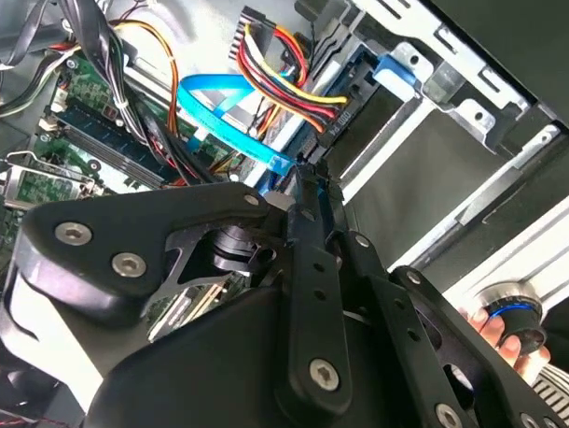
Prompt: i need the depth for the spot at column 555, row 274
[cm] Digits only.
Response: 39

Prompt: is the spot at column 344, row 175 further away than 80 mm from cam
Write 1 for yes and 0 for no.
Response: 1

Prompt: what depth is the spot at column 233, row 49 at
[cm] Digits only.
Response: 17

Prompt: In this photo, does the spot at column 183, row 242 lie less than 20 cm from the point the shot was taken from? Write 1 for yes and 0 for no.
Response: 1

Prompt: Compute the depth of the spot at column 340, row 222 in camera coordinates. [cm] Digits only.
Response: 13

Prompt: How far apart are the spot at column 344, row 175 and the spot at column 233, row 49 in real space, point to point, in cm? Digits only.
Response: 8

